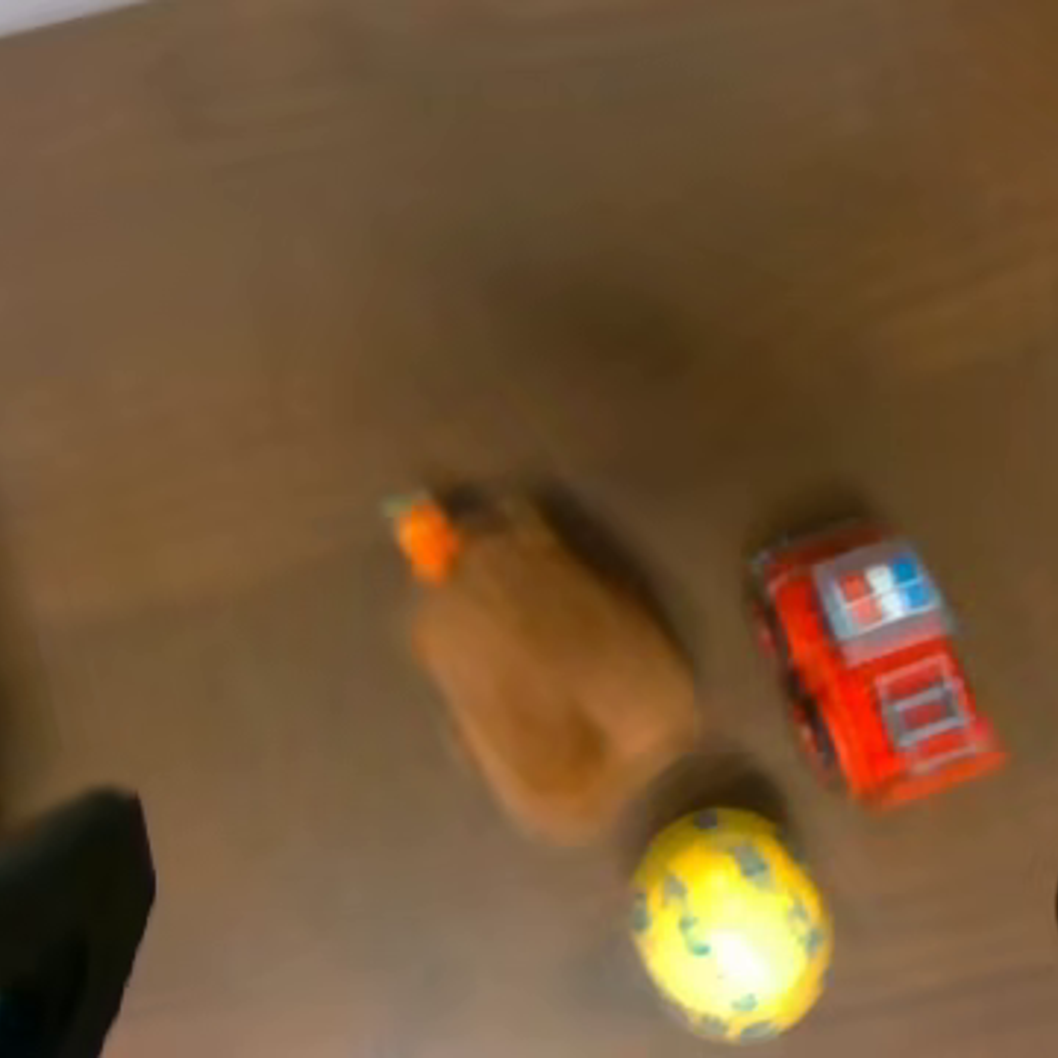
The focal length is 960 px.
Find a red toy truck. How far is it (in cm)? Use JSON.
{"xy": [850, 606], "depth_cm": 33.2}
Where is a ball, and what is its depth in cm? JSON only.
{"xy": [727, 900], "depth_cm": 30.8}
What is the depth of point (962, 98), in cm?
47.2
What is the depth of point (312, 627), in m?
0.399
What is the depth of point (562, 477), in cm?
41.7
